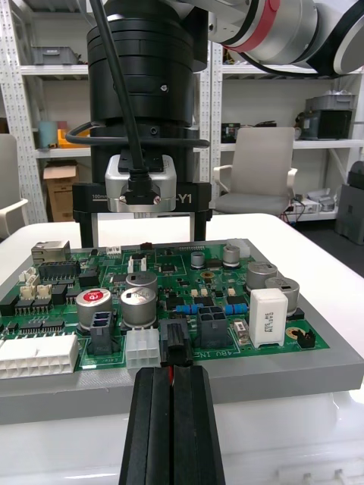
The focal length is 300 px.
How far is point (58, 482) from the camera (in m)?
0.125
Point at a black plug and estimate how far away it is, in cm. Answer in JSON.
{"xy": [176, 339], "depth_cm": 12.2}
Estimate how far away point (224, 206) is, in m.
2.052
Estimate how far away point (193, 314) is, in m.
0.160
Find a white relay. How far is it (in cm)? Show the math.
Location: (268, 307)
Opposite edges: (268, 289), (268, 344)
Apparent size = 344 - 289 = 55 px
Actual size: about 2.5 cm
Depth = focal length * actual size / apparent size = 300 * 2.5 / 55 = 13.6 cm
